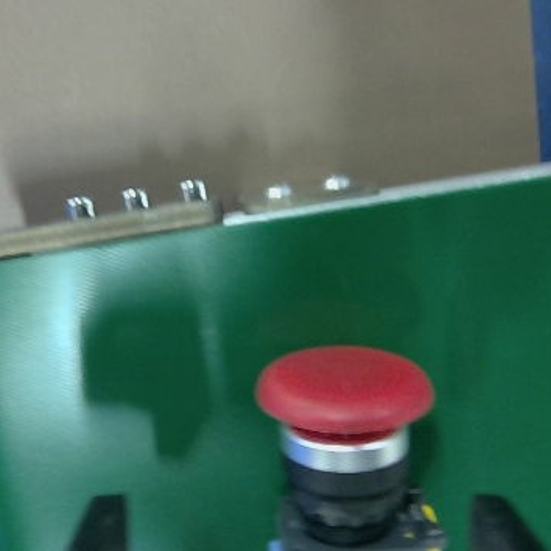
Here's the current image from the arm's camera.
So how long's the red button seen at column 329, row 393?
=> It comes to about 4.5 cm.
Could a parallel gripper set to 4 cm close around the red button seen at column 329, row 393? Yes or no?
=> Yes
